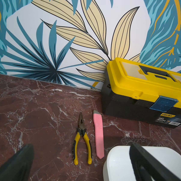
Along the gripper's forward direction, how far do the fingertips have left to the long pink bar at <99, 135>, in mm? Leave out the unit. 180
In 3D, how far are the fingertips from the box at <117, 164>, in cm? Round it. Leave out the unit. 27
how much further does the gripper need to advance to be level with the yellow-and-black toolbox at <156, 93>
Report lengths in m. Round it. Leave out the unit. 0.22
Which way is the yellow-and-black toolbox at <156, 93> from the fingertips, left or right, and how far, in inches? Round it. right 9
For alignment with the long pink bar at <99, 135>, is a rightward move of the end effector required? yes
